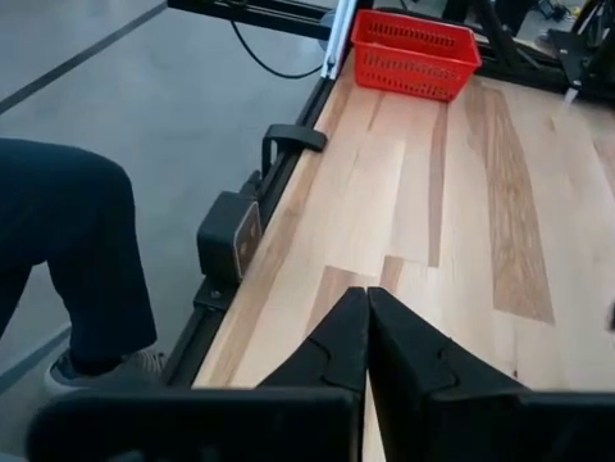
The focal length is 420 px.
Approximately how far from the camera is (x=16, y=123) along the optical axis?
177.1 centimetres

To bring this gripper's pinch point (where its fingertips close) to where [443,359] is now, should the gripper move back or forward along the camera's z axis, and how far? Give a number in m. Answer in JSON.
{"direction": "back", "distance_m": 0.043}

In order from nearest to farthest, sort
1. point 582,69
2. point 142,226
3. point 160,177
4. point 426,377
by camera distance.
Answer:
point 426,377
point 582,69
point 142,226
point 160,177

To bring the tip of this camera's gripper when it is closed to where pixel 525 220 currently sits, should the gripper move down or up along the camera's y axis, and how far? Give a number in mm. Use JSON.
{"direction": "up", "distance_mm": 29}

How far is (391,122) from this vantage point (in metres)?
0.471

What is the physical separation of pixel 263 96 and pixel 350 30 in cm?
162.4

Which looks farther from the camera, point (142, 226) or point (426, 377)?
point (142, 226)

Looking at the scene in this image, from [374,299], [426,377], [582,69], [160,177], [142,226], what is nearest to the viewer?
[426,377]

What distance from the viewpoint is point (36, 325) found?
109.5 cm

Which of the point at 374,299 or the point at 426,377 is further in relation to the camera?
the point at 374,299

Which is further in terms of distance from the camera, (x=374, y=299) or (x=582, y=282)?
(x=582, y=282)

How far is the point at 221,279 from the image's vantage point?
289mm

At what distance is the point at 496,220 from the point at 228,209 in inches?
9.69

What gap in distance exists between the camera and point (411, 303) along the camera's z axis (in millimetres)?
305

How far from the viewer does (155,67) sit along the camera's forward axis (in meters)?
2.193

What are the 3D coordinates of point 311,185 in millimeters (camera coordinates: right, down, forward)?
(4, -42, 383)

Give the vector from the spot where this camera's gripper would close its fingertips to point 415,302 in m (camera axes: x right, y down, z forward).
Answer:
(0.065, 0.034, 0.197)

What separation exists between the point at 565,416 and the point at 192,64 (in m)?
2.464

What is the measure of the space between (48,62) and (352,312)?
2564mm

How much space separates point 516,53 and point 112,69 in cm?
209.9

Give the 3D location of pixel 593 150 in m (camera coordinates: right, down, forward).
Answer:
(0.338, -0.095, 0.471)

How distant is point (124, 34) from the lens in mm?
2404

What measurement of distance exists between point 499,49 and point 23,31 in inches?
104.05

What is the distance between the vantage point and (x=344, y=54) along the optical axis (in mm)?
546

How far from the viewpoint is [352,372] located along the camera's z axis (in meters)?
0.062

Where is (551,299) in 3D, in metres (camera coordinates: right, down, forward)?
(0.193, 0.054, 0.318)

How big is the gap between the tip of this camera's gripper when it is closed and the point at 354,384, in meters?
0.050
